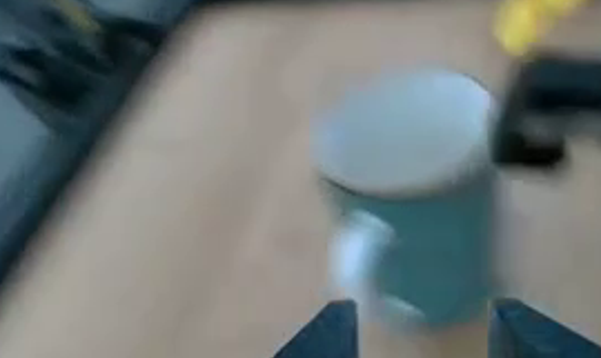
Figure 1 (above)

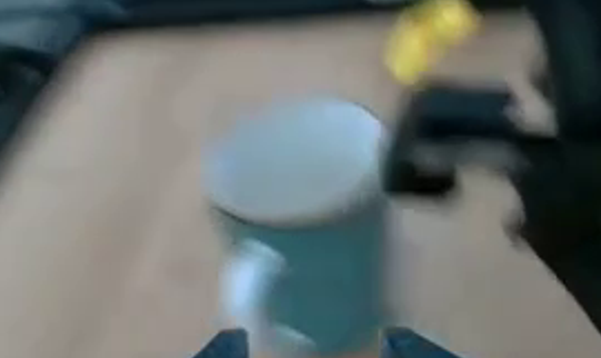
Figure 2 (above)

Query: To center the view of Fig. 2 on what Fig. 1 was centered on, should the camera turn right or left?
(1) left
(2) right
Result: 1
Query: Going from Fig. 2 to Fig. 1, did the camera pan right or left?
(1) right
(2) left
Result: 2
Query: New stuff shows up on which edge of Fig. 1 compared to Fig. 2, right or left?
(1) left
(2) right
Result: 1
